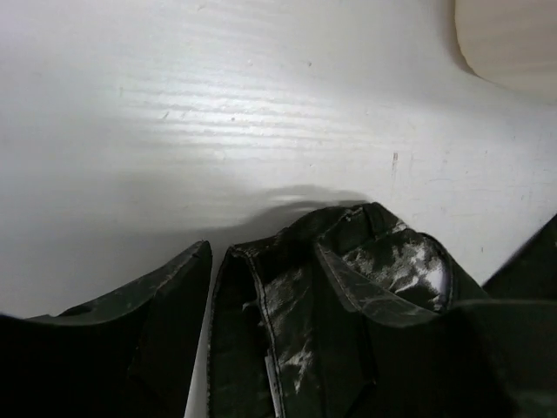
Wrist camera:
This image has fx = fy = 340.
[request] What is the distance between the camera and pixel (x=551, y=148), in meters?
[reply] 0.27 m
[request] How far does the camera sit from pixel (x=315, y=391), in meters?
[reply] 0.17 m
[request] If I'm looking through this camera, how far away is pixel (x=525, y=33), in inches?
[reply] 6 in
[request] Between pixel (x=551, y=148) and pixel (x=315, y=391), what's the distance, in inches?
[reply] 11 in
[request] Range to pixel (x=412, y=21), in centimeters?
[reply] 18 cm
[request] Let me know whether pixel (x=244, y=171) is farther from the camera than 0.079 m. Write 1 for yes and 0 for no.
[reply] 1
